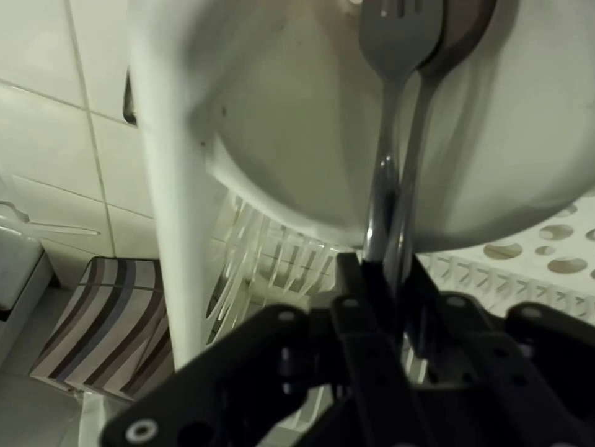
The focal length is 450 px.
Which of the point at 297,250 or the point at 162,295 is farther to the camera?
the point at 162,295

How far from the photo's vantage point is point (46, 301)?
1.893 feet

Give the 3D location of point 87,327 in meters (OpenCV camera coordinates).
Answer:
(-0.201, 0.099, 0.434)

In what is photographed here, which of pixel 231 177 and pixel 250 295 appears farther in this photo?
pixel 250 295

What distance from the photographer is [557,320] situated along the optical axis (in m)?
0.115

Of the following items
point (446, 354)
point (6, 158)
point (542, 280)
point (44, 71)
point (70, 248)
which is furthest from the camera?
point (70, 248)

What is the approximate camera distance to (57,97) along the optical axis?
0.303 meters

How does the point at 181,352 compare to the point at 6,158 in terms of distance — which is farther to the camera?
the point at 6,158

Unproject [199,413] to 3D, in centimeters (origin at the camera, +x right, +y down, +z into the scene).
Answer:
(-1.9, 3.6, 8.7)

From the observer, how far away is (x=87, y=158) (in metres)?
0.352

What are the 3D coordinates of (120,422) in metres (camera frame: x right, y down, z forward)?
(-0.033, 0.037, 0.085)

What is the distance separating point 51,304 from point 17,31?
1.346 feet

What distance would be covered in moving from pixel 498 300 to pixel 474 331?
24.1 centimetres

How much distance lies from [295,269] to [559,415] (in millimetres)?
323

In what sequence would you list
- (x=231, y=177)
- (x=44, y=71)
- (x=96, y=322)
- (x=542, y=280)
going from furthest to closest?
(x=96, y=322) > (x=542, y=280) > (x=44, y=71) > (x=231, y=177)

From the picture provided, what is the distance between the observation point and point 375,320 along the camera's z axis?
11.7cm

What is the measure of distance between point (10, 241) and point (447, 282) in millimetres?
457

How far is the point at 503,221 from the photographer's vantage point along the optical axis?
144 millimetres

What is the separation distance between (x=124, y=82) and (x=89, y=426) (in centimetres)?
31.1

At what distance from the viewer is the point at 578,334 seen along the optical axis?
0.108 metres

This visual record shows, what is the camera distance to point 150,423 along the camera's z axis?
8.4 cm

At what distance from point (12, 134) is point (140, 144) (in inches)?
4.34

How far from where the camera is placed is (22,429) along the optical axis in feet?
1.666
